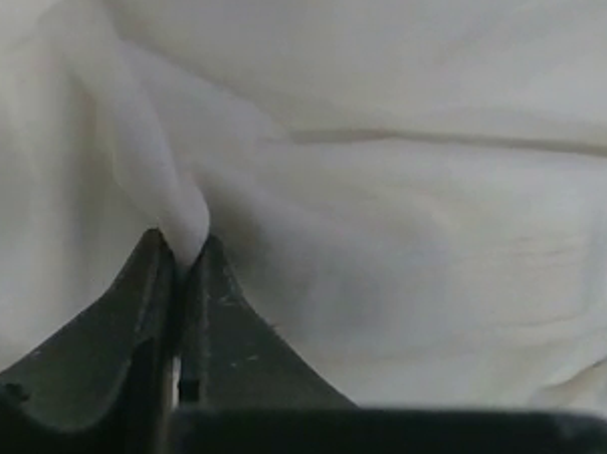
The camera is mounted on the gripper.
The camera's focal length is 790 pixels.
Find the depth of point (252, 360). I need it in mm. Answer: 89
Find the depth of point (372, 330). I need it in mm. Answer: 201
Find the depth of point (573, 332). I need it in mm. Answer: 228
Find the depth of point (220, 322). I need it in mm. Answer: 100
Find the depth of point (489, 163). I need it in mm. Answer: 199
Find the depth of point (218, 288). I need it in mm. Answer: 113
